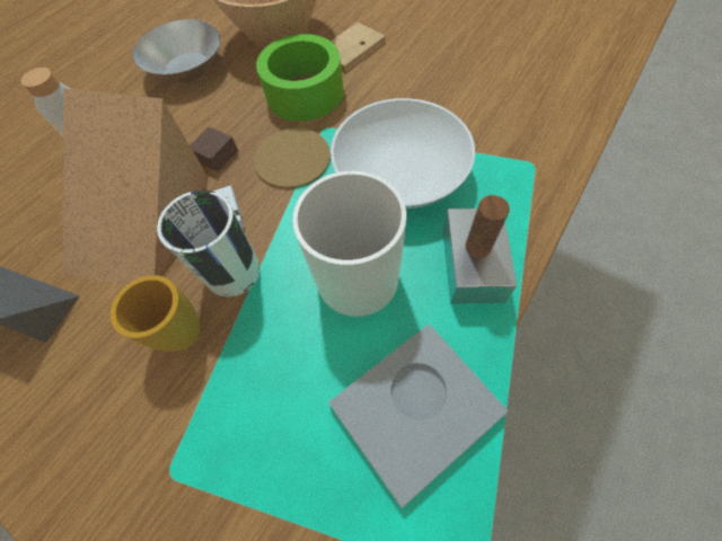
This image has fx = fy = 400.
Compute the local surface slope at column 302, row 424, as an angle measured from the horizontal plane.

0°

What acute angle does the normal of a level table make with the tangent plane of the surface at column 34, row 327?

0°

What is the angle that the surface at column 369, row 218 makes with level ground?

89°

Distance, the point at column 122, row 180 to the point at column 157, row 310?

5 in

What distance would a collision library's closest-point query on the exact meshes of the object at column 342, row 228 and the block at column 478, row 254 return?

2 in

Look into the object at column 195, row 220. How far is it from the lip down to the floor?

3 in

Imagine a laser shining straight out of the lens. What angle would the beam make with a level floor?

62°

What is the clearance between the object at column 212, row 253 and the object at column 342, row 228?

2 in

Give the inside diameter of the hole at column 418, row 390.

2 in

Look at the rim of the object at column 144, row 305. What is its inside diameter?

2 in

